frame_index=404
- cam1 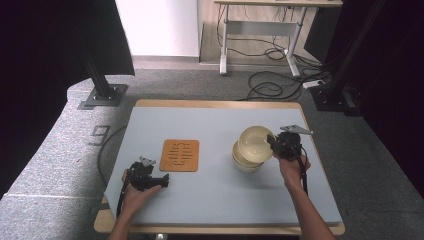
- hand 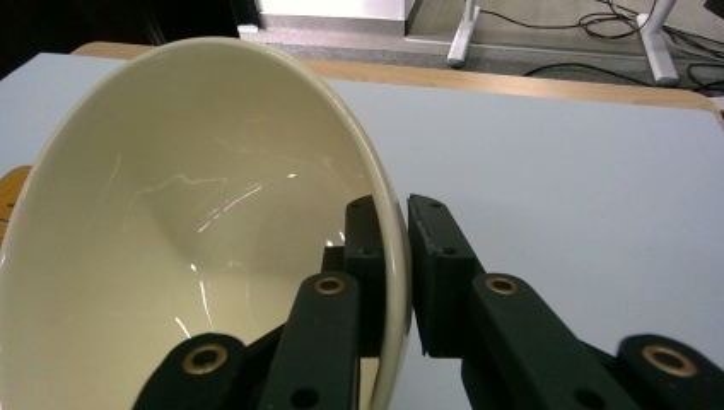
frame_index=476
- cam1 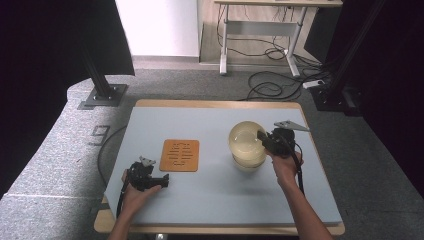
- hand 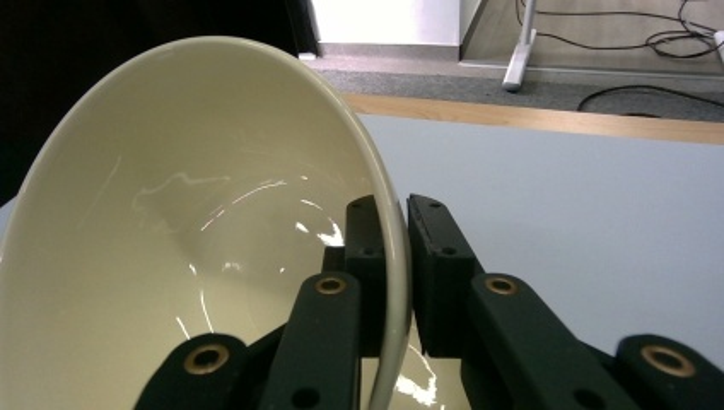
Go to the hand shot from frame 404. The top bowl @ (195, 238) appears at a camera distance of 185 millimetres.
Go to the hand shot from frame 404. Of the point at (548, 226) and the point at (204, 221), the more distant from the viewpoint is the point at (548, 226).
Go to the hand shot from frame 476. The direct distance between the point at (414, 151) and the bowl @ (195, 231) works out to 248 millimetres.
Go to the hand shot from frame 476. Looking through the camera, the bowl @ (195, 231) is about 188 millimetres away.
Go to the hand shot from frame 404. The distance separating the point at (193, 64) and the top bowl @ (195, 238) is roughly 86 millimetres.
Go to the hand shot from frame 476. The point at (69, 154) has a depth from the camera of 156 millimetres.
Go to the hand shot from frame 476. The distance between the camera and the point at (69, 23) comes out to 1092 millimetres.
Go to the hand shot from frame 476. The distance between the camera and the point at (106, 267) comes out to 173 millimetres.
